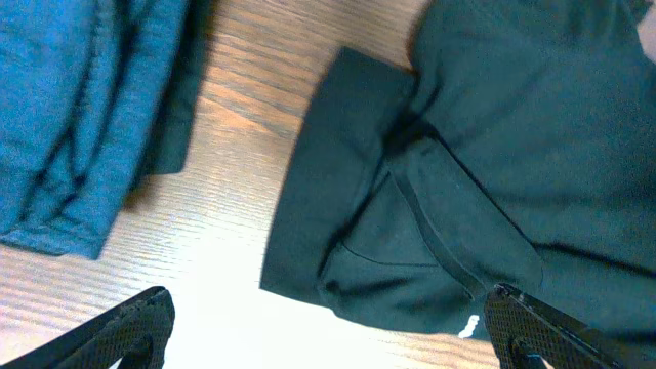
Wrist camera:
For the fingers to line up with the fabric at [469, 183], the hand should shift twelve centimetres right.
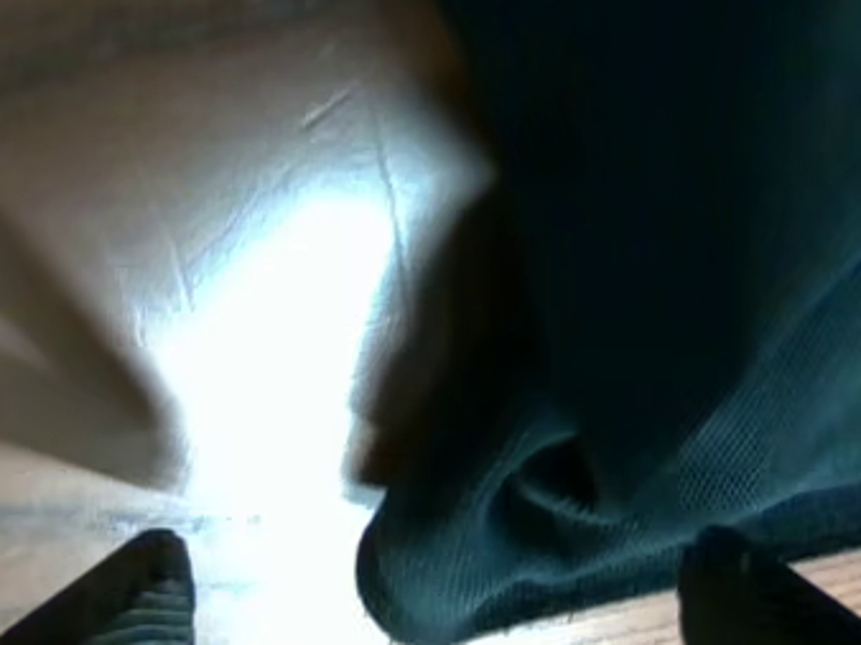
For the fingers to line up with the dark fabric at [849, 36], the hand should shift four centimetres right.
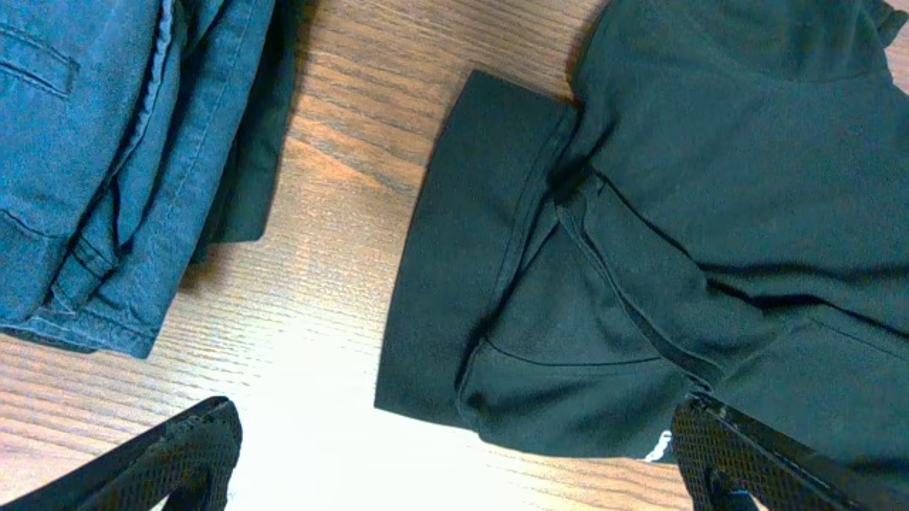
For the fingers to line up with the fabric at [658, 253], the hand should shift thirteen centimetres right.
